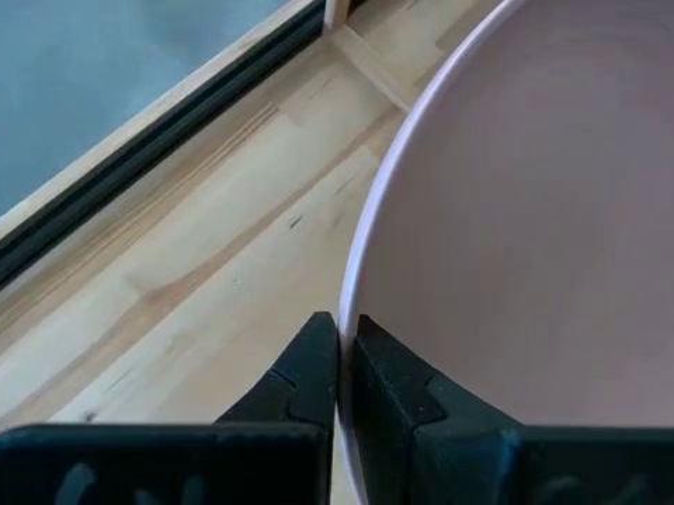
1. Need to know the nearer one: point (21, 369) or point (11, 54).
point (21, 369)
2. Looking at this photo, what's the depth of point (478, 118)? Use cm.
11.8
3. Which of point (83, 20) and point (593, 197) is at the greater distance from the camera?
point (83, 20)
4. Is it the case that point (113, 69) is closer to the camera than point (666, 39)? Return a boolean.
false
